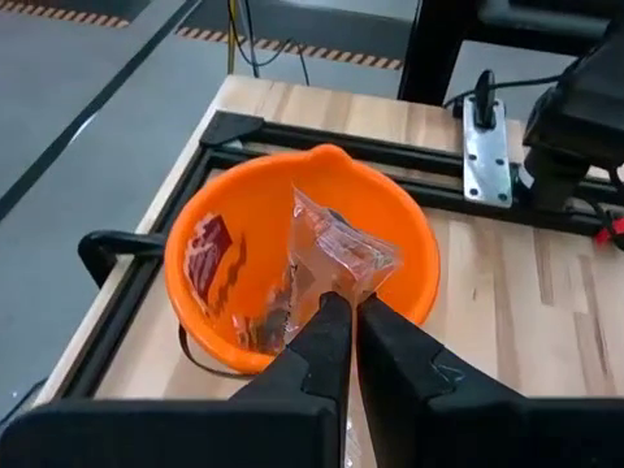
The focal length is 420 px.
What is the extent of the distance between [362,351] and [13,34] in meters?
2.992

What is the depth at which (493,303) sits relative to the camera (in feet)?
1.282

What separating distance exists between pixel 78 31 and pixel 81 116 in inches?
31.10

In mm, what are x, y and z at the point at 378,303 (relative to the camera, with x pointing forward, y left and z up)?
(99, -16, -16)

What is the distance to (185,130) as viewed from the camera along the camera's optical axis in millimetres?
1848

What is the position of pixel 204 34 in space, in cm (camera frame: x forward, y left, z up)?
(236.3, 60.2, 111.9)

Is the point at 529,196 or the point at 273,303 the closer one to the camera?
the point at 273,303

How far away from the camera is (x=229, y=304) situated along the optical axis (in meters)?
0.338

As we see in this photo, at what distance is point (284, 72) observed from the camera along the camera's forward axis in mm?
2197

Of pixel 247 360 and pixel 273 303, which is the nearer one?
pixel 247 360

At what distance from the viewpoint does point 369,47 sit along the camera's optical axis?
7.763 feet

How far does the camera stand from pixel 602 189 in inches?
17.91

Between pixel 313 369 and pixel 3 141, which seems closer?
pixel 313 369

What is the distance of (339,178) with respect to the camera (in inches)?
12.30

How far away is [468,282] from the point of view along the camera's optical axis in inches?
15.91

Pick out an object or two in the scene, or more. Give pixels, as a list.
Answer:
- orange round plastic bucket (207, 306)
- clear crinkly candy wrapper (330, 254)

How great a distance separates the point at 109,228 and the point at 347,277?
1.580 meters

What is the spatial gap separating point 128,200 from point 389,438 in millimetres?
1679
